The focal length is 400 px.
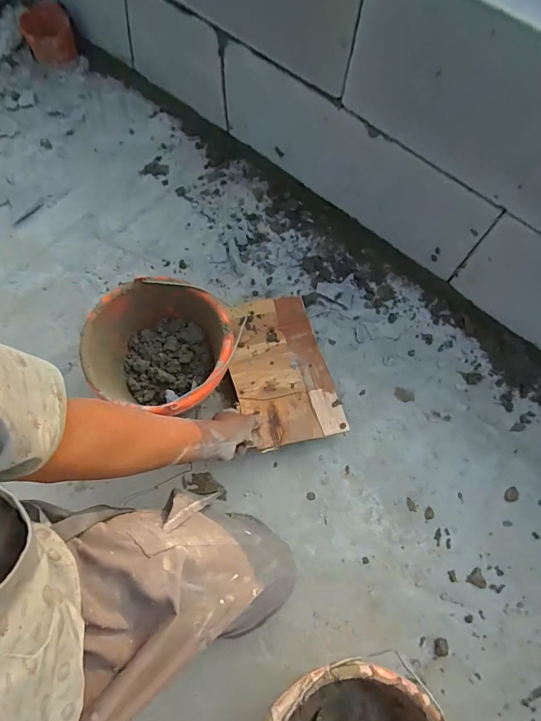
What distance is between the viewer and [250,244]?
918 millimetres

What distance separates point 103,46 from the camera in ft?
3.595

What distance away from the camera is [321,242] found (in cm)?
92.7

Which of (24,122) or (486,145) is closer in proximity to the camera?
(486,145)

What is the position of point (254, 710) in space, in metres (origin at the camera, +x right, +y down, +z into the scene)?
(-0.024, 0.554, 0.568)

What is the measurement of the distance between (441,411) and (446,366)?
0.307ft

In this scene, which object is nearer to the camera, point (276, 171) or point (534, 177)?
point (534, 177)

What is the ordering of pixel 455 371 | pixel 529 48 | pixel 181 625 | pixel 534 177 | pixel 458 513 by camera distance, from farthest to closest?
pixel 455 371 → pixel 458 513 → pixel 534 177 → pixel 529 48 → pixel 181 625

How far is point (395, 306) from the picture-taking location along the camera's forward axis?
87.3 cm

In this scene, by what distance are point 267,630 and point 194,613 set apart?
8.61 inches

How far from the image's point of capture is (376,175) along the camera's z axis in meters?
0.809

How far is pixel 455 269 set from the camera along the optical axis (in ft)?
2.695

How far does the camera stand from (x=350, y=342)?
0.841 metres

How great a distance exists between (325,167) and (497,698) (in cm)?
99.7

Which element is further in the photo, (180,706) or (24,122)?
(24,122)

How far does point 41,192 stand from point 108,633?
926mm

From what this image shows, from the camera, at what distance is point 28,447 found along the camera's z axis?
0.875 ft

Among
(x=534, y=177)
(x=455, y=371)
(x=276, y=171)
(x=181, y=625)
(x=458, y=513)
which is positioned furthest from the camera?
(x=276, y=171)

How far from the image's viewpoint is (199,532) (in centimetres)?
51.9

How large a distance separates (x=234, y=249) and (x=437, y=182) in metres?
0.401

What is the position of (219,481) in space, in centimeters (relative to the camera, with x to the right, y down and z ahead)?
(-9.6, 22.8, 72.0)

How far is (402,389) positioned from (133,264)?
623 millimetres

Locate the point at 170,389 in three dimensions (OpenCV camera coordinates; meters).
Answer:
(-0.187, 0.059, 0.740)
